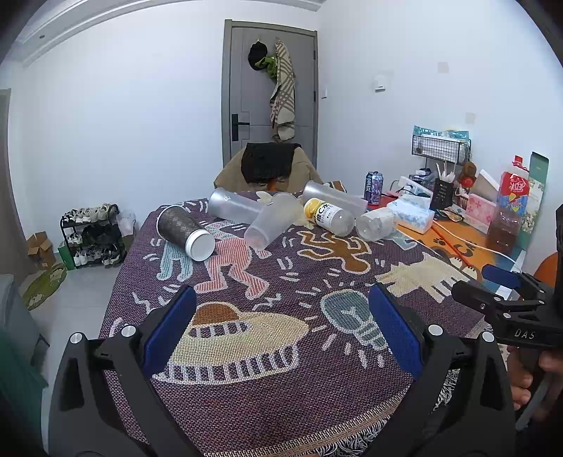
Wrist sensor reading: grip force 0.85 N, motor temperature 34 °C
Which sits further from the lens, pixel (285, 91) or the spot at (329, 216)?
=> Pixel (285, 91).
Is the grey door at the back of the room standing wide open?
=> No, it's closed.
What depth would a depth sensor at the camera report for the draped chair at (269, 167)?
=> About 115 cm.
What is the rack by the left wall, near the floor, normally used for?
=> It is normally used for storing shoes.
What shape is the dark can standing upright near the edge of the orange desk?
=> Cylindrical
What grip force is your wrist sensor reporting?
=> 0.85 N
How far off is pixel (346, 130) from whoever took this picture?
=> About 153 cm.
